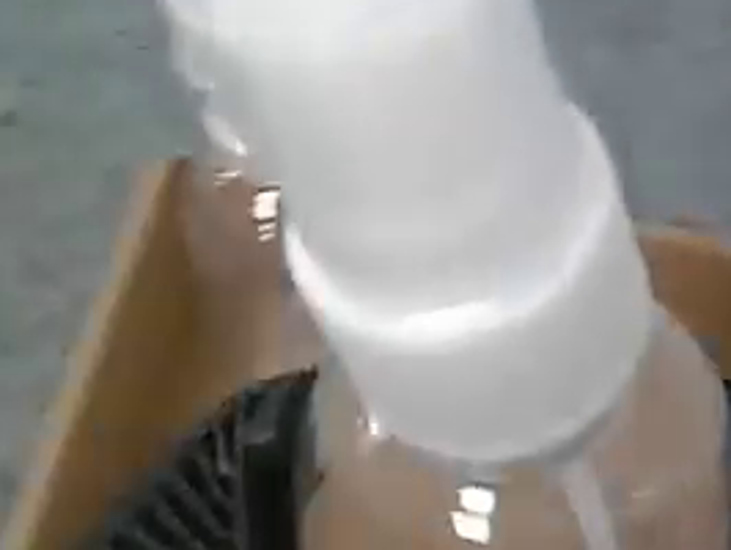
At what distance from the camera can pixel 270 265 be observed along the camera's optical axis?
0.376 m

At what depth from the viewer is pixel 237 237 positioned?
37.0 cm

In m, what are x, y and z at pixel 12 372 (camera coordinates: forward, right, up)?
(0.387, -0.101, -0.027)

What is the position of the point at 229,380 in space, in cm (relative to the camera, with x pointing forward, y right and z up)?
(37.5, -3.8, -3.0)

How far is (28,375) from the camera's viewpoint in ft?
1.268

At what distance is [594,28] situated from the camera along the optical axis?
44.4cm

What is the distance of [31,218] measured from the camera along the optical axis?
408 mm

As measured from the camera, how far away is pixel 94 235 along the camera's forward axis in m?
0.407

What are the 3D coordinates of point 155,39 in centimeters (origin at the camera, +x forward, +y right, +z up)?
(44.2, -7.2, 8.2)

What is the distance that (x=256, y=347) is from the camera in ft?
1.238

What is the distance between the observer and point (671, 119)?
0.423 metres

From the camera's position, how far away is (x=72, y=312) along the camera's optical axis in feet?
1.298
